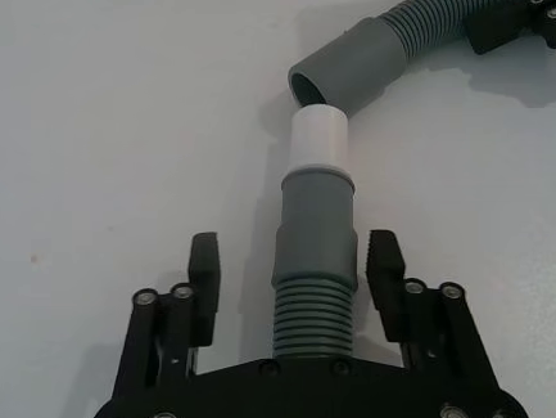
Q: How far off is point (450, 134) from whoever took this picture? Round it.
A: 20 centimetres.
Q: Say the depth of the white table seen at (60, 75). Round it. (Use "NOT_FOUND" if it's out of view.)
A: 21 centimetres.
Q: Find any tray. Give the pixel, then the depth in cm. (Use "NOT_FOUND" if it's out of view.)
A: NOT_FOUND
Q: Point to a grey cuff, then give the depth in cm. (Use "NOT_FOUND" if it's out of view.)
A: (353, 62), 19 centimetres
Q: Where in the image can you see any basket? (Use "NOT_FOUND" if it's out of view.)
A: NOT_FOUND
